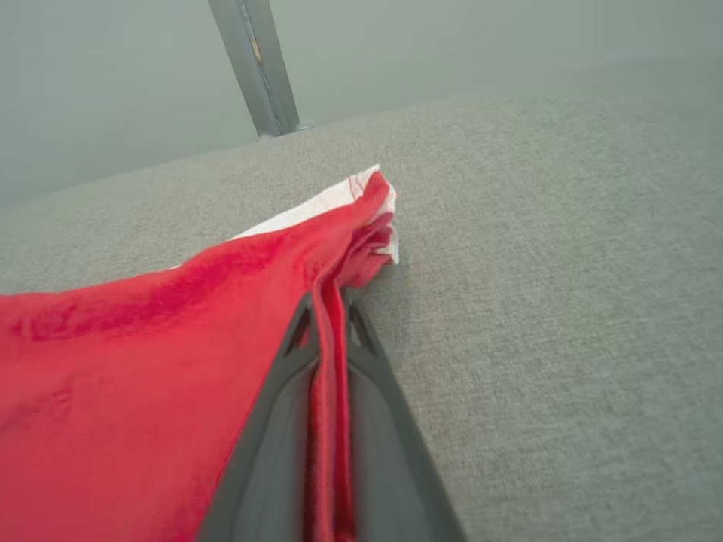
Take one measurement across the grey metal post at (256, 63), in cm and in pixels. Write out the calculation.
Physical span: about 7.3 cm
Endpoints: (234, 71), (281, 55)
Span in the image = sqrt((281 - 234)^2 + (71 - 55)^2) = 50 px
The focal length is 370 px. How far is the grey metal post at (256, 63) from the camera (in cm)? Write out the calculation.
Depth = focal length * physical span / span in the image = 370 * 7.3 / 50 = 54.0 cm
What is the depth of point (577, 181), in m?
0.194
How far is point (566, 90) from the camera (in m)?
0.268
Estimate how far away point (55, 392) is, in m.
0.140
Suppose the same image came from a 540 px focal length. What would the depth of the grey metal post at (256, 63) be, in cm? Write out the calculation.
Depth = focal length * physical span / span in the image = 540 * 7.3 / 50 = 78.8 cm
